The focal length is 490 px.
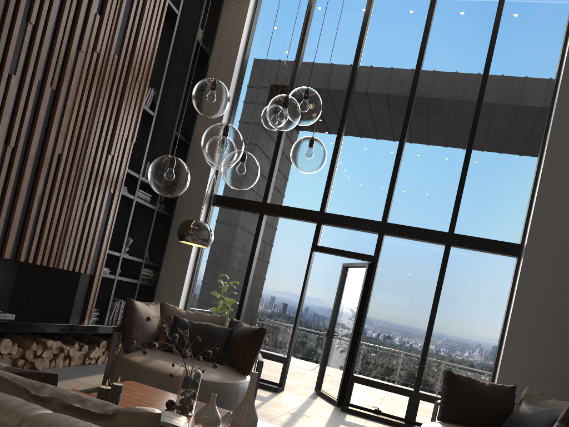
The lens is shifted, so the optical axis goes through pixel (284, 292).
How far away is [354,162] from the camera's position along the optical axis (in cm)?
671

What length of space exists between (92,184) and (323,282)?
19817 millimetres

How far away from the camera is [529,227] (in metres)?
5.80

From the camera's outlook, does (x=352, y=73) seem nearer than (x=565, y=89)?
No

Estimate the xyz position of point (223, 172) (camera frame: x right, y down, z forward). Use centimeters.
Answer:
(-37, -73, 294)

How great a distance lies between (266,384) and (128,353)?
246cm

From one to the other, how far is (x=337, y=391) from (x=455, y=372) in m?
1.56

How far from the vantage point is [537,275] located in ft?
18.7

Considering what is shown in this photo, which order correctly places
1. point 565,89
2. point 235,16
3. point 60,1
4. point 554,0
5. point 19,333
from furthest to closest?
point 235,16
point 554,0
point 565,89
point 19,333
point 60,1

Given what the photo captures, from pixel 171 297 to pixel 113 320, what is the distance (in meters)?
0.92

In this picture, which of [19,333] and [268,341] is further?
[268,341]

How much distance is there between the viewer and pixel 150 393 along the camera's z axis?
3334 millimetres

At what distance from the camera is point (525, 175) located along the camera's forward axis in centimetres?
607

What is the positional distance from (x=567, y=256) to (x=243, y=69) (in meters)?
5.11

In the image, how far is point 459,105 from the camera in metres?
6.38

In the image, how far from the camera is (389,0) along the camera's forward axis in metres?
6.78

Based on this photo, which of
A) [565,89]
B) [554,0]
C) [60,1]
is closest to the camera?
[60,1]

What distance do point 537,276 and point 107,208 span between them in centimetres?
503

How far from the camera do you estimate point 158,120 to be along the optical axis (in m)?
6.78

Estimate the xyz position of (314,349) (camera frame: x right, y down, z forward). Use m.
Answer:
(0.69, 1.32, 11.32)

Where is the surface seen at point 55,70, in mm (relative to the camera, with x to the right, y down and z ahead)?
(-2103, -2034, 4462)

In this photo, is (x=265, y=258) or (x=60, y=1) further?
(x=265, y=258)

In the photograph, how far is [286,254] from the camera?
6.87 m
